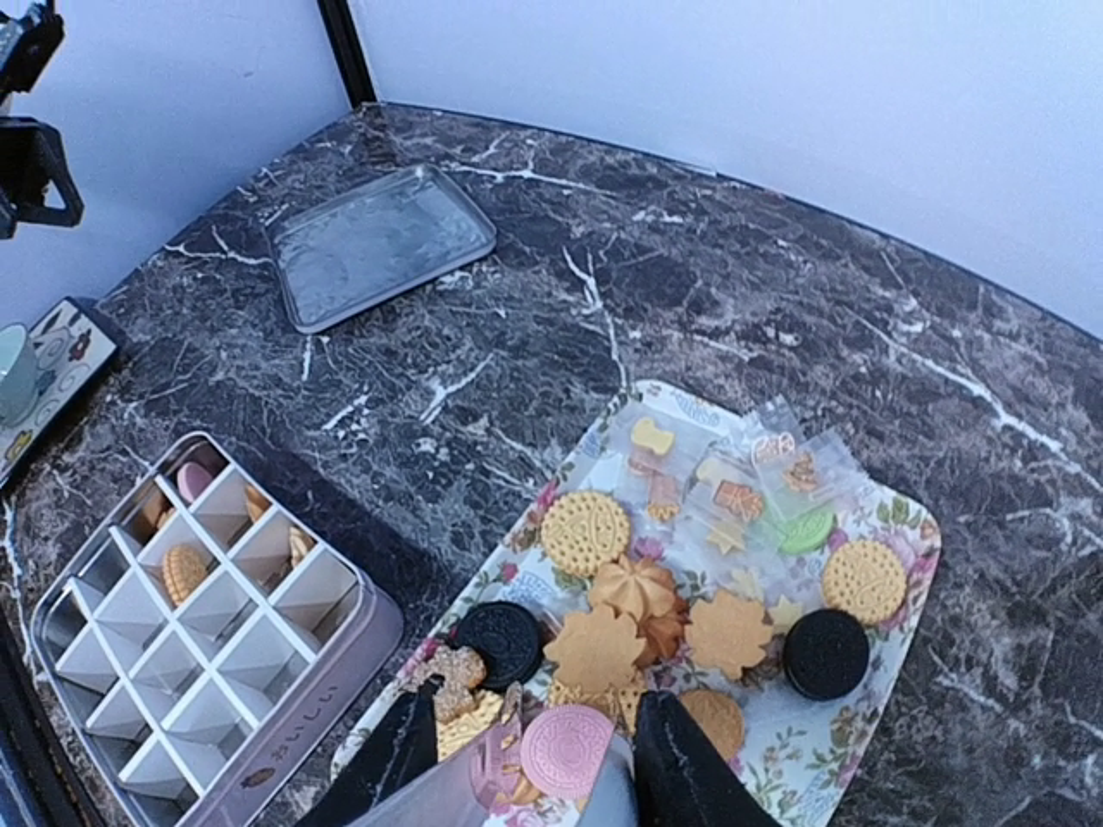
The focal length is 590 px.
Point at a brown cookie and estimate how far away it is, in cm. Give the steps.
Pixel: (588, 529)
Edges: (549, 556), (619, 505)
Size in pixels = √((619 − 549)² + (556 − 505)²) = 87 px
Real size ≈ 4.6 cm
Distance from the camera = focal length × real size ÷ size in pixels = 590 × 4.6 ÷ 87 = 31.2 cm
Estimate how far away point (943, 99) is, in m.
0.342
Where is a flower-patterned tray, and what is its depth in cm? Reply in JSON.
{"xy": [802, 750], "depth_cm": 23.1}
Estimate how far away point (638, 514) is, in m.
0.317
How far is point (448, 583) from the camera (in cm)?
31.3
